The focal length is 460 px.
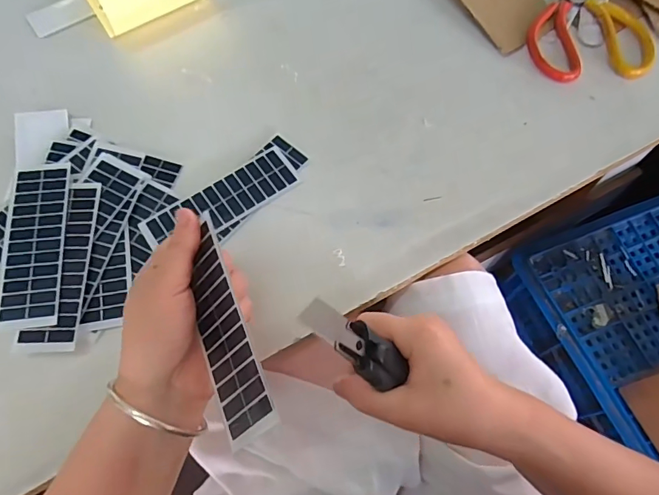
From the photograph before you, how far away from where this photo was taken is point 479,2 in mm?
476

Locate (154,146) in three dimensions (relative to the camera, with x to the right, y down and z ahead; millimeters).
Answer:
(-158, -92, 417)

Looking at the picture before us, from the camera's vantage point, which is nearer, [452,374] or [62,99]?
[452,374]

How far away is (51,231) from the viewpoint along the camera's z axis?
35.9cm

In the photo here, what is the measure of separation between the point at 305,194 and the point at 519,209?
18.0 centimetres

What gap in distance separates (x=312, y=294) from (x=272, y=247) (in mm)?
51

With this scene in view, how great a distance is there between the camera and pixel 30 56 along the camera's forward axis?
0.467 metres

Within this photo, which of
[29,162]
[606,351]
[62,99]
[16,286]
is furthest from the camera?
[606,351]

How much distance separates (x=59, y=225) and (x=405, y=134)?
0.301 m

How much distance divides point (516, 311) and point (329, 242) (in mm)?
590

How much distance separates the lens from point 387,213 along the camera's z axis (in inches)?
15.34

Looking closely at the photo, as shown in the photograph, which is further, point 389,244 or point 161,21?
point 161,21

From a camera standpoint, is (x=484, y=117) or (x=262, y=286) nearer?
(x=262, y=286)

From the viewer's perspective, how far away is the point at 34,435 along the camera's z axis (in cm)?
32.4

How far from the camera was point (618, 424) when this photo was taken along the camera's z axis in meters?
0.675

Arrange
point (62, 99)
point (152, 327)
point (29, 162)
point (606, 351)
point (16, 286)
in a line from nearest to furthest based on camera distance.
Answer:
1. point (152, 327)
2. point (16, 286)
3. point (29, 162)
4. point (62, 99)
5. point (606, 351)

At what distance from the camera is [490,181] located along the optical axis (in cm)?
40.2

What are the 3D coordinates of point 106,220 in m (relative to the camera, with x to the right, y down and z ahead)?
(-0.180, -0.022, 0.372)

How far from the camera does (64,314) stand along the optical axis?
1.107 ft

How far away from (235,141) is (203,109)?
51 mm

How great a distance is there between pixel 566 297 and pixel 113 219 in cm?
68.3

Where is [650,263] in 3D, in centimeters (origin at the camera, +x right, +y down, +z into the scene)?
(54.1, 2.7, 77.5)

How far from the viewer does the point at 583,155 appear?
415 millimetres
